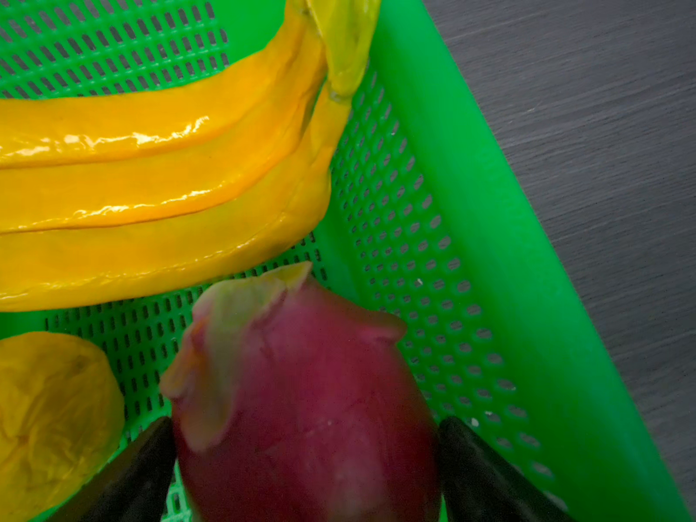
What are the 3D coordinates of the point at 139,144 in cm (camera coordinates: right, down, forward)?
(-10.7, -5.6, 13.7)

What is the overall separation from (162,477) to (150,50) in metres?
0.193

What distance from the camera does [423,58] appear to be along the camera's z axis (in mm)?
101

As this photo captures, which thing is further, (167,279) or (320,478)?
(167,279)

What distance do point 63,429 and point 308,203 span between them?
0.426 ft

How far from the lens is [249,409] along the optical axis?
2.77 inches

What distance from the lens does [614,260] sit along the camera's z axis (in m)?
0.199

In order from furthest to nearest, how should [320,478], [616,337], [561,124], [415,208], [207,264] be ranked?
[561,124] > [616,337] > [207,264] > [415,208] > [320,478]

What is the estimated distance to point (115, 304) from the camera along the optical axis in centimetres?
15.4

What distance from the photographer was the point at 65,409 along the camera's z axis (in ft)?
0.330

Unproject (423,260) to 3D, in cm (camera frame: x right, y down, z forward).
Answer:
(2.8, 0.0, 11.8)

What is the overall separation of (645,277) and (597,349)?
0.163 metres

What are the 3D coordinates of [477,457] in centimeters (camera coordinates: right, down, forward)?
(3.1, 4.5, 7.6)

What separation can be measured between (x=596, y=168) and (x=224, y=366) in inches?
9.89

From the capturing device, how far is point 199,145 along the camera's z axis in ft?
0.467

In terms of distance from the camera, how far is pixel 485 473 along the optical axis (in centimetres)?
7.2

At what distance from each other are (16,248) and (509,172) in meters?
0.192

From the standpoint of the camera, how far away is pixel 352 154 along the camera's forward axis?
0.151 meters

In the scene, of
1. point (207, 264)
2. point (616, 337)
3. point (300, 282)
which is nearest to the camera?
point (300, 282)

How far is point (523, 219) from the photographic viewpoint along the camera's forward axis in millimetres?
88

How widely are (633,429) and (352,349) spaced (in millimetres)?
66

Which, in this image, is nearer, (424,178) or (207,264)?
(424,178)

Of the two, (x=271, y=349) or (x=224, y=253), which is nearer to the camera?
(x=271, y=349)
